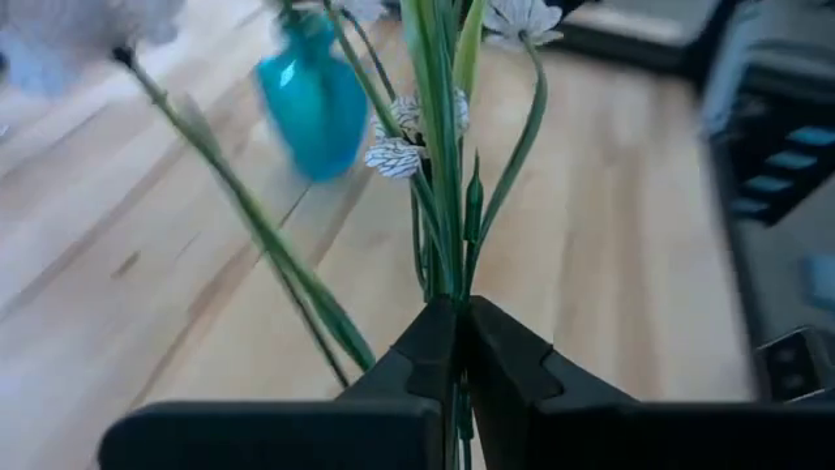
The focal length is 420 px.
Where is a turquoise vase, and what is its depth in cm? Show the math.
Location: (311, 89)
Edges: (271, 117), (354, 77)
Span in pixels = sqrt((354 - 271)^2 + (117 - 77)^2) = 92 px
Physical span ≈ 7.2 cm
Depth = focal length * physical span / span in pixels = 420 * 7.2 / 92 = 32.9 cm
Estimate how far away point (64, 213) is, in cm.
32.2
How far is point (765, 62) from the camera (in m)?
0.534
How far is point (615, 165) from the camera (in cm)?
42.7
